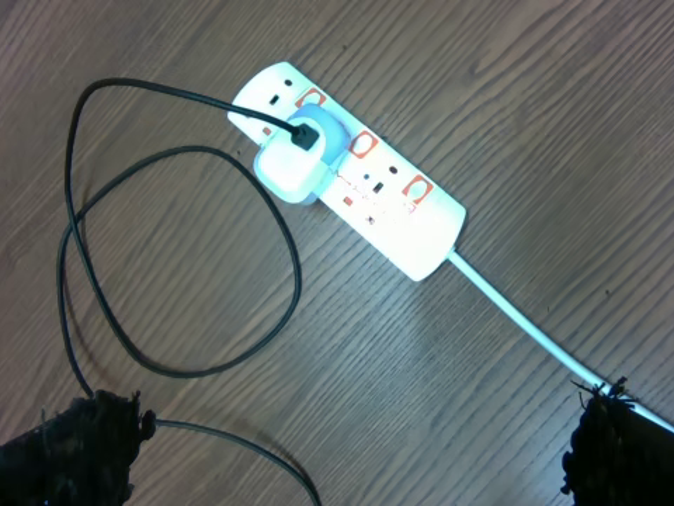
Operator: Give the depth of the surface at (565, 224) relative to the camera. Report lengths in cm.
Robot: about 33.2 centimetres
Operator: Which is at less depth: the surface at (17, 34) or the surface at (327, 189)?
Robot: the surface at (327, 189)
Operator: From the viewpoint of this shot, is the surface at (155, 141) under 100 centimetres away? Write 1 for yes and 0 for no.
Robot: 1
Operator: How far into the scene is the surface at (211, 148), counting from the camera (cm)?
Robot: about 40.0 centimetres
